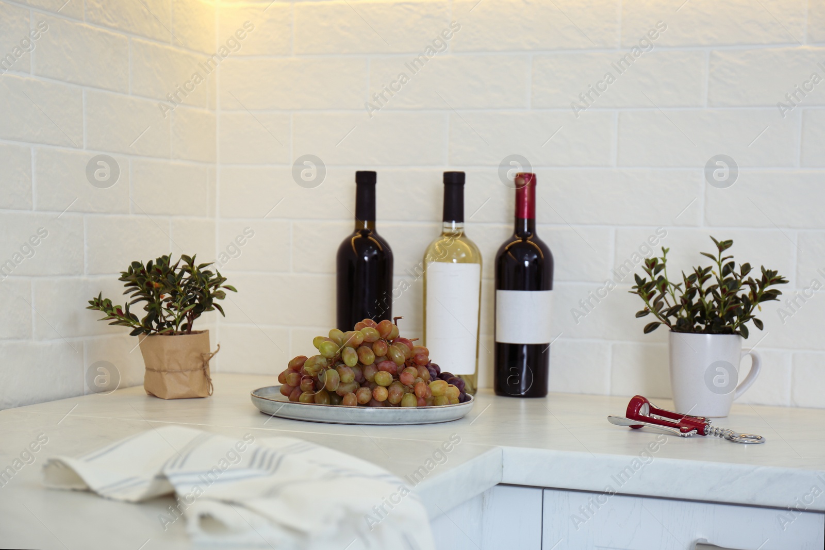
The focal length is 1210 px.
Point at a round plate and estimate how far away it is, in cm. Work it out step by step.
Pixel: (354, 414)
Edge pixels: (253, 404), (469, 411)
Size in pixels = sqrt((469 - 253)^2 + (411 - 404)^2) = 216 px
True size: about 26.0 cm
Depth = focal length * true size / size in pixels = 1210 * 26.0 / 216 = 145.6 cm
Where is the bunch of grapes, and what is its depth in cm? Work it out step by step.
Pixel: (369, 370)
Edge pixels: (278, 375), (463, 380)
Size in pixels = sqrt((463 - 278)^2 + (380 - 375)^2) = 185 px
True size: about 22.5 cm
Depth = focal length * true size / size in pixels = 1210 * 22.5 / 185 = 147.2 cm
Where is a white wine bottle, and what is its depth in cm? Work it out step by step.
Pixel: (454, 290)
Edge pixels: (450, 171), (464, 391)
Size in pixels = sqrt((464 - 450)^2 + (391 - 171)^2) = 220 px
True size: about 30.0 cm
Depth = focal length * true size / size in pixels = 1210 * 30.0 / 220 = 165.0 cm
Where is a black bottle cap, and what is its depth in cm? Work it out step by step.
Pixel: (454, 196)
Edge pixels: (453, 221), (454, 171)
Size in pixels = sqrt((454 - 453)^2 + (221 - 171)^2) = 50 px
True size: about 6.8 cm
Depth = focal length * true size / size in pixels = 1210 * 6.8 / 50 = 164.6 cm
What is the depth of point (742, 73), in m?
1.69
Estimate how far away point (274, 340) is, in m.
1.89
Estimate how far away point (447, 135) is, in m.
1.80
